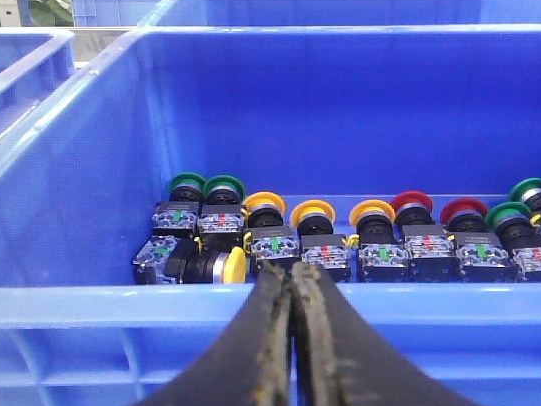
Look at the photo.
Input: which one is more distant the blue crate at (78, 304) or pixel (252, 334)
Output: blue crate at (78, 304)
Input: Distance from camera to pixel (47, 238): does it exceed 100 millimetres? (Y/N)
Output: Y
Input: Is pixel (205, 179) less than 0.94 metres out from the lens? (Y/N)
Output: Y
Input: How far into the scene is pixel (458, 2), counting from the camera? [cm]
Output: 68.5
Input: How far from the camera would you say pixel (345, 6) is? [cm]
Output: 69.5
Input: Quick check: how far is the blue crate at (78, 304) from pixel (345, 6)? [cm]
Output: 65.3
